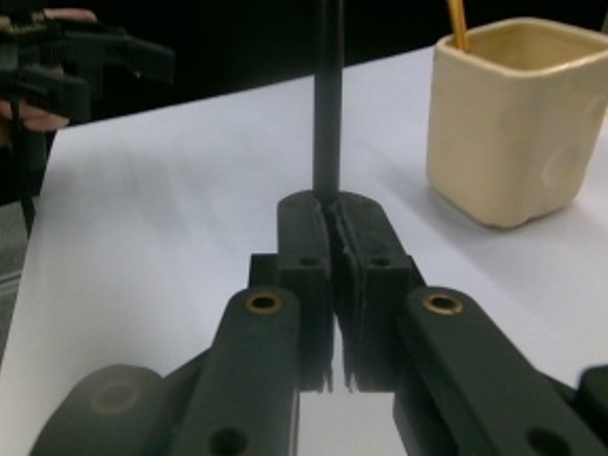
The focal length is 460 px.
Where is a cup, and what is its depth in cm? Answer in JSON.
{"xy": [518, 119], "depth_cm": 24.9}
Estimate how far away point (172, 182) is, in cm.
40.1
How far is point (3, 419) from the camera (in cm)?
23.2
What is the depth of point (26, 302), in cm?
30.0
